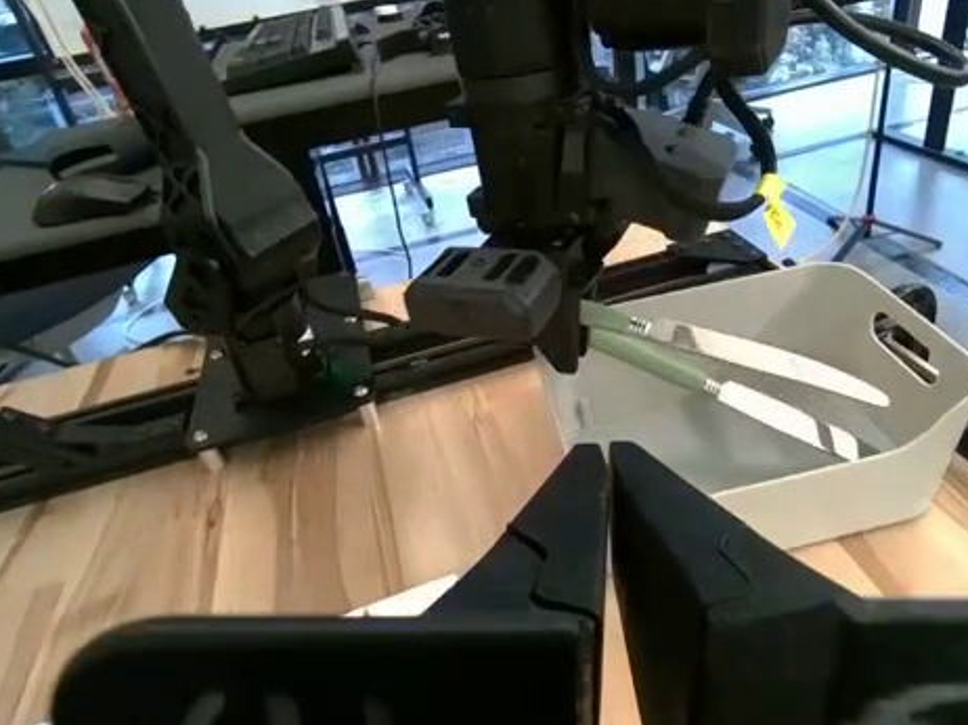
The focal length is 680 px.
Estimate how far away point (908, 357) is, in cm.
36.8
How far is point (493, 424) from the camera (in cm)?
45.2
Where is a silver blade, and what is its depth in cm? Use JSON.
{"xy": [753, 355], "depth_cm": 35.9}
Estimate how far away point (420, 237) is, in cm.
284.0
